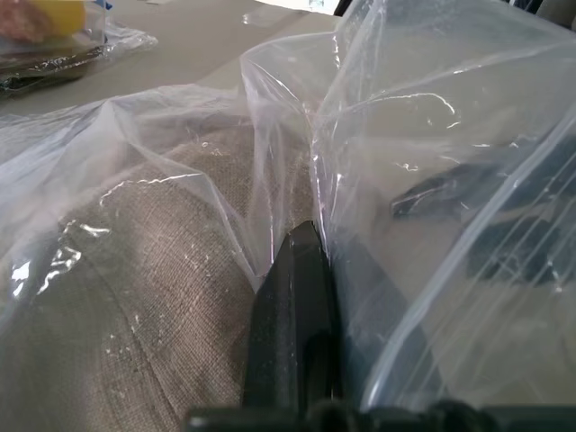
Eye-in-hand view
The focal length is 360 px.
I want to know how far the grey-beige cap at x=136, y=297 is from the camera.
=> 8.8 cm
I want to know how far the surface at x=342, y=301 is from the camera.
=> 7.0 cm
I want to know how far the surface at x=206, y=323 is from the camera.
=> 8.4 cm
